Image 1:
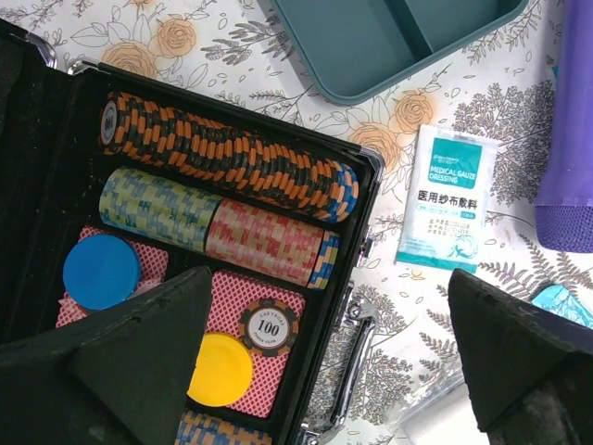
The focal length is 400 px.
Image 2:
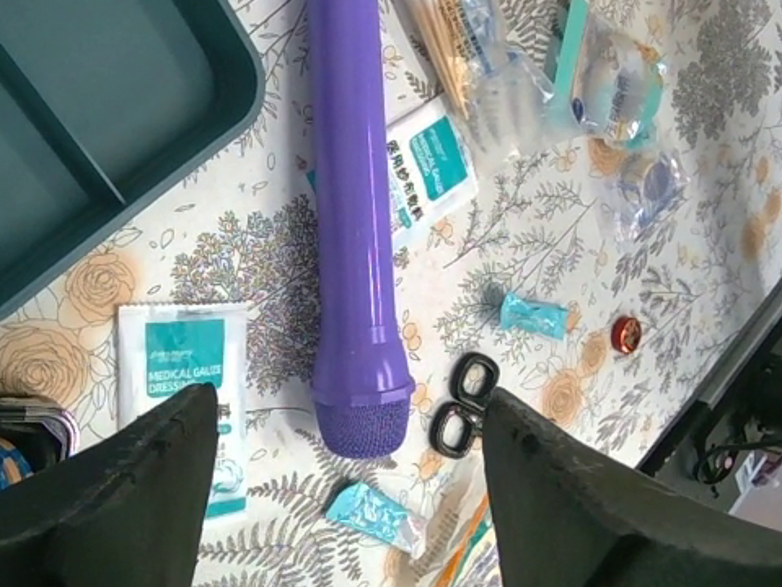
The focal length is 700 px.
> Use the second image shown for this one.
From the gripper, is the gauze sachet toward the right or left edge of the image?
Left
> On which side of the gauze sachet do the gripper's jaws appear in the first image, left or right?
Left
